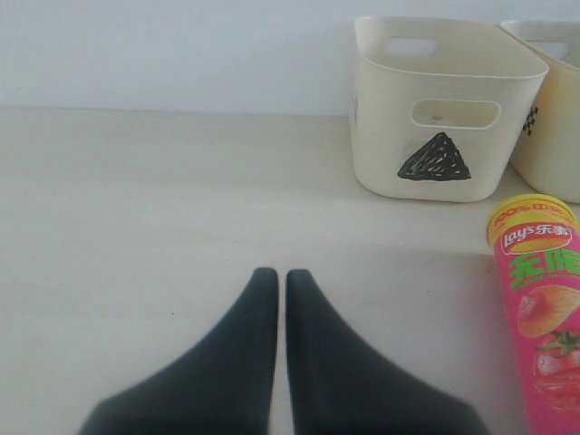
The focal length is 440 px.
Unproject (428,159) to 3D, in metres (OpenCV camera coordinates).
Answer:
(0.143, -0.039, 0.456)

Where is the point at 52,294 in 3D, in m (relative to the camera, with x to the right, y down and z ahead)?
(-0.193, 0.080, 0.369)

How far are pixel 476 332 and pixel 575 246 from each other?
0.319 feet

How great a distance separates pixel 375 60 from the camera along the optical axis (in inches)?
24.66

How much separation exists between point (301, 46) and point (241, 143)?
0.532 feet

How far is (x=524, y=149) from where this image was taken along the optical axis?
53.0 centimetres

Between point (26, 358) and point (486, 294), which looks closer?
point (26, 358)

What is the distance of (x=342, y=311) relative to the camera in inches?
14.29

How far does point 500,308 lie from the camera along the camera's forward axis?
37.1cm

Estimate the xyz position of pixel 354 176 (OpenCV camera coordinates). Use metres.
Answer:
(0.081, -0.026, 0.541)

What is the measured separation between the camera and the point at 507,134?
1.467ft

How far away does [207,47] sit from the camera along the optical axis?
62.8 centimetres

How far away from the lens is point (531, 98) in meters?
0.430

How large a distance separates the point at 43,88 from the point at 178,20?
9.16 inches

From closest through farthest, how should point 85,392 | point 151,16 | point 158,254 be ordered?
point 85,392 < point 158,254 < point 151,16

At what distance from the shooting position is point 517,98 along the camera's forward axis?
0.416m

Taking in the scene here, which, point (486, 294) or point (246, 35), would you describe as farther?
point (246, 35)

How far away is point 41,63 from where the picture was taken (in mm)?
642

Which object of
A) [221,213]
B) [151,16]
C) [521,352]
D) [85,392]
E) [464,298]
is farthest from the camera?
[151,16]

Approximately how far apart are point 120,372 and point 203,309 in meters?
0.075

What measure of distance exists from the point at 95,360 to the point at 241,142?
0.352 meters

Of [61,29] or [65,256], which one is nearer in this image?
[65,256]
